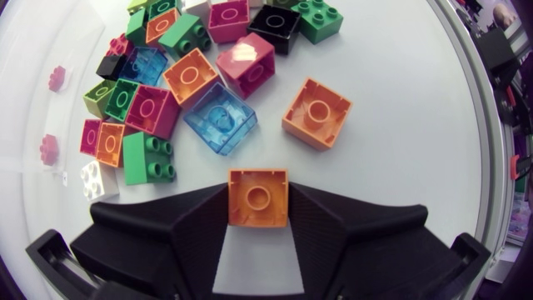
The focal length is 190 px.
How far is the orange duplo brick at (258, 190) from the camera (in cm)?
10.5
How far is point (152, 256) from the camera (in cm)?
3.3
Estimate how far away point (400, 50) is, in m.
0.13
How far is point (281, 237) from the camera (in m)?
0.11
